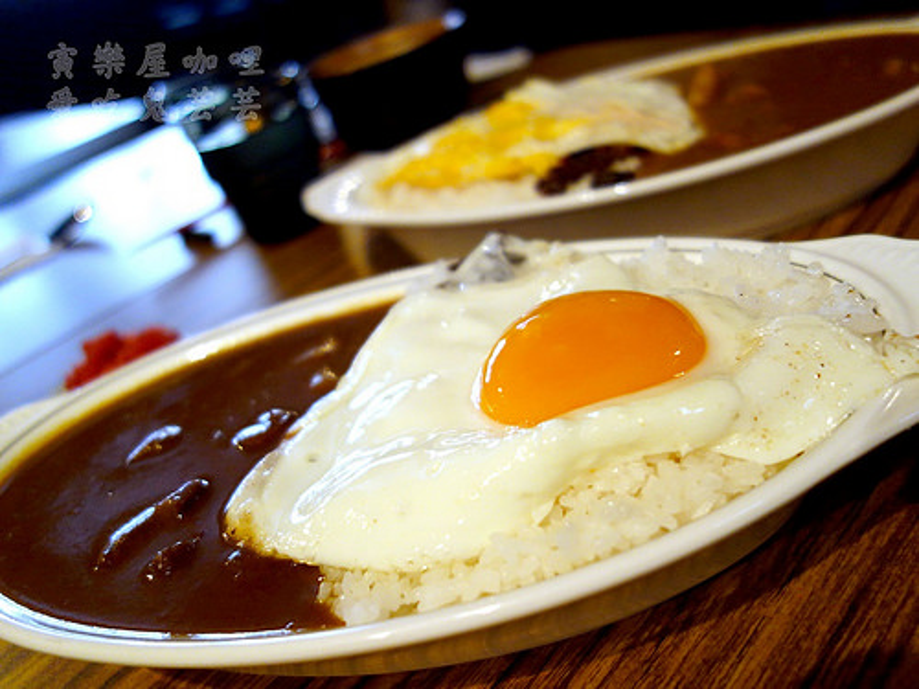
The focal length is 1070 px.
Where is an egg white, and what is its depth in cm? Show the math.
Pixel: (497, 474)
Edge pixels: (238, 491), (872, 348)
Span in the image = √((872 − 238)² + (491 − 348)²) = 650 px
Physical span ≈ 12.6 cm
Depth = focal length × physical span / span in the image = 1070 × 12.6 / 650 = 20.7 cm
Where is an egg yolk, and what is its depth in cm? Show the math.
Pixel: (585, 353)
Edge pixels: (476, 386), (695, 320)
Span in the image = √((695 − 476)² + (386 − 320)²) = 229 px
Physical span ≈ 4.6 cm
Depth = focal length × physical span / span in the image = 1070 × 4.6 / 229 = 21.5 cm
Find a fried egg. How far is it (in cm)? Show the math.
Pixel: (546, 131)
Edge pixels: (381, 175), (682, 101)
Span in the image = √((682 − 381)² + (175 − 101)²) = 310 px
Physical span ≈ 11.3 cm
Depth = focal length × physical span / span in the image = 1070 × 11.3 / 310 = 39.0 cm
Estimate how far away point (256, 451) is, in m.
0.244
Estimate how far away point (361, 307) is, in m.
0.295
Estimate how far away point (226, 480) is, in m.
0.238
